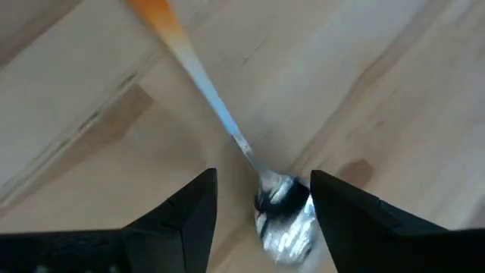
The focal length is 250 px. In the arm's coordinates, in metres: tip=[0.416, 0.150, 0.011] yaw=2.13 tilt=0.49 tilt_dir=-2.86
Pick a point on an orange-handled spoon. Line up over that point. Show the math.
Orange-handled spoon: pixel (282, 206)
Going straight down, the gripper lands at: (266, 177)
Error right in the image ≈ 0.008 m
Error up in the image ≈ -0.013 m
Image right, in the arm's axes = (cos(yaw), sin(yaw)) = (cos(2.13), sin(2.13)) = (-0.531, 0.848)
Image up, in the arm's axes = (-sin(yaw), cos(yaw)) = (-0.848, -0.531)
Move = error right · image right + error up · image up = 0.008 · (-0.531, 0.848) + (-0.013) · (-0.848, -0.531) = (0.007, 0.014) m
New position = tip + move = (0.416, 0.150) + (0.007, 0.014) = (0.423, 0.164) m
Distance to move = √(0.007² + 0.014²) = 0.016 m
Lined up to begin with (within 0.02 m)? 0.016 < 0.02, so yes
